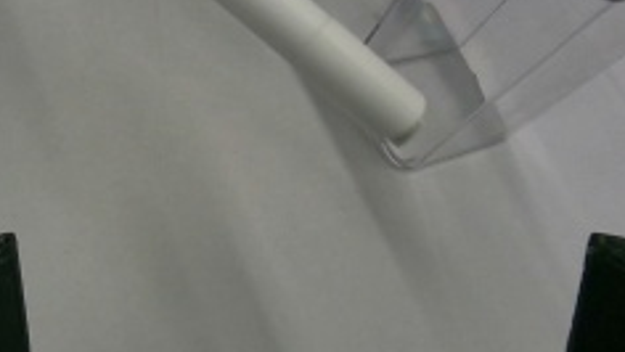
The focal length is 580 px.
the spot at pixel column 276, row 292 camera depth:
17 centimetres
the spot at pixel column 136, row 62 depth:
18 centimetres
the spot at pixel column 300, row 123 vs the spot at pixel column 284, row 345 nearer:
the spot at pixel column 284, row 345
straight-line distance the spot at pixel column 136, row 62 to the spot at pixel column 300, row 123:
6 centimetres
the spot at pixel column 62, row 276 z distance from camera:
14 centimetres
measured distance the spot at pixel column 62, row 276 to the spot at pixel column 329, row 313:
8 centimetres
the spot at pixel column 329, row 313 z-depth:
17 centimetres
